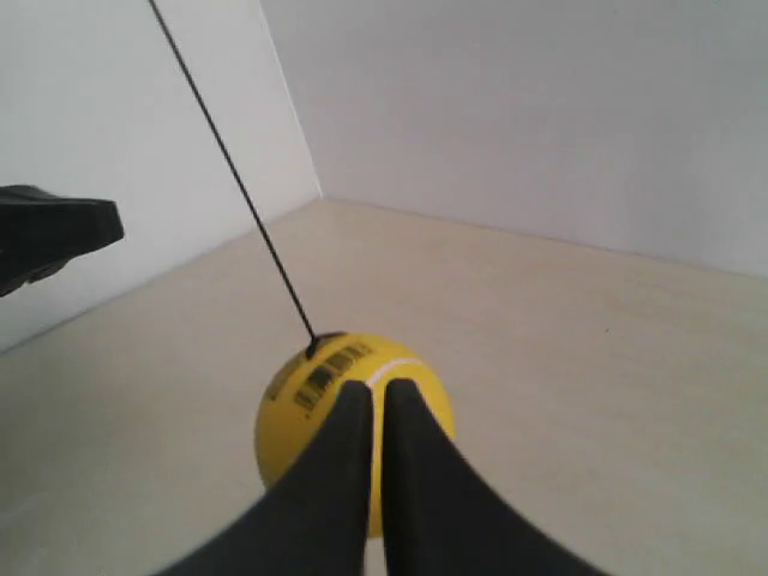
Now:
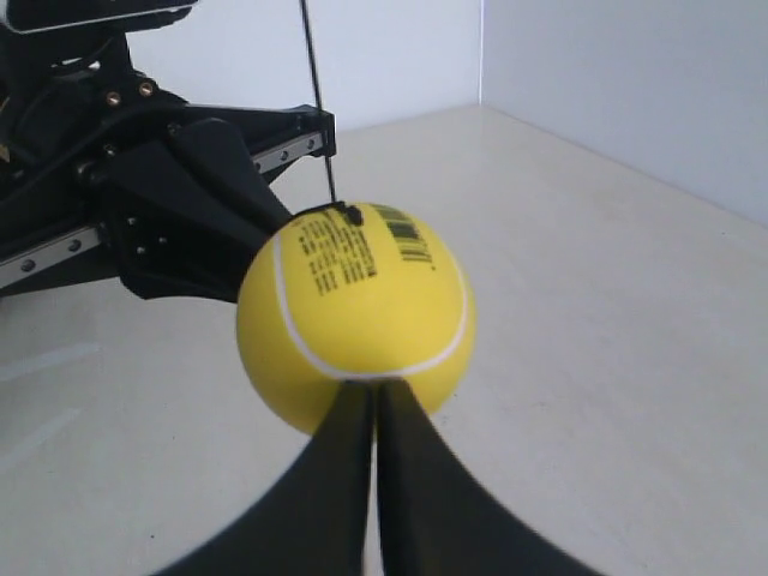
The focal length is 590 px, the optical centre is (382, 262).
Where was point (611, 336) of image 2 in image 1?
[465, 344]
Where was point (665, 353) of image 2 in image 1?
[503, 345]
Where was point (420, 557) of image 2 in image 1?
on the gripper
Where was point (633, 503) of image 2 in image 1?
[498, 451]
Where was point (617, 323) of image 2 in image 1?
[468, 334]
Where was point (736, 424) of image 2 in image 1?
[556, 378]
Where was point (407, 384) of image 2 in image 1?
moved
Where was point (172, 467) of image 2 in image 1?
[152, 549]
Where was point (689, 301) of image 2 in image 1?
[514, 304]
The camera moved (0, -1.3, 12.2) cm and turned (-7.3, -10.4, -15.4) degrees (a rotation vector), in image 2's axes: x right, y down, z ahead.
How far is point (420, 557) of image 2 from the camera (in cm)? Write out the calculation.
Same point in image 1: it moves with the camera, so can't triangulate
Depth ~ 6.1 cm
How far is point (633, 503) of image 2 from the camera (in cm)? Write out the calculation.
Same point in image 1: (498, 451)
Lens distortion: small
Corrected for the turn = (498, 451) rotated by (7.3, 10.4, 15.4) degrees = (561, 416)
Shift in y = 416 - 503 = -87 px
Pixels from centre = 416 - 262 = 154 px
Depth = (focal length * move down - pixels from centre * move ahead) / shift = (590 * (-1.3) - 154 * 12.2) / (-87) = (-767 - 1878.8) / (-87) = -2645.8 / (-87) = 30.4 cm
